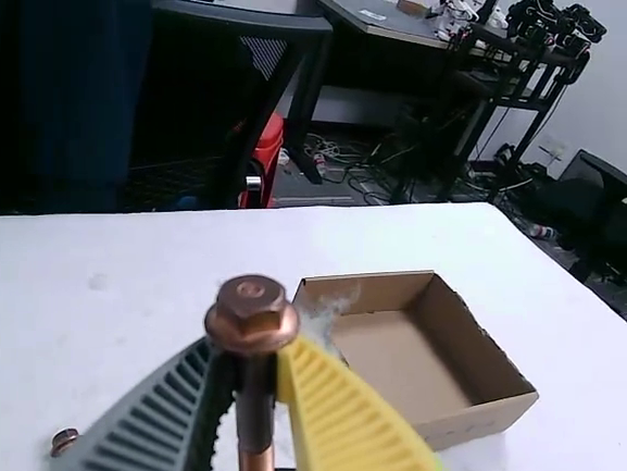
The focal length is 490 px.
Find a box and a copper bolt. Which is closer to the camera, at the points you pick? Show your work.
Box: pixel (405, 332), depth: about 46.7 cm
Copper bolt: pixel (251, 321), depth: about 10.9 cm
Comparison: 10.9 < 46.7
Closer to the camera: copper bolt
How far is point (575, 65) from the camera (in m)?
1.91
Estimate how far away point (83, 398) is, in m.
0.33
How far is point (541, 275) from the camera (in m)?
0.63
